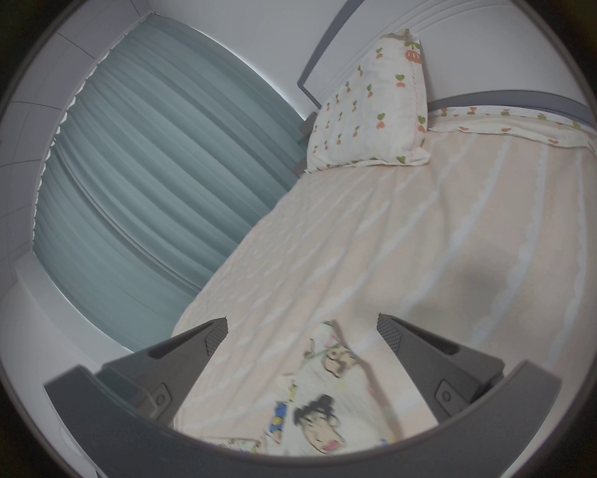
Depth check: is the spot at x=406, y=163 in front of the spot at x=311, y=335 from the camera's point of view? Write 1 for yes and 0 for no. 0
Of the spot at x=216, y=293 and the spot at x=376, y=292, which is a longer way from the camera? The spot at x=216, y=293.
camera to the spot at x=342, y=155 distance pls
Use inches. 19.8 inches.
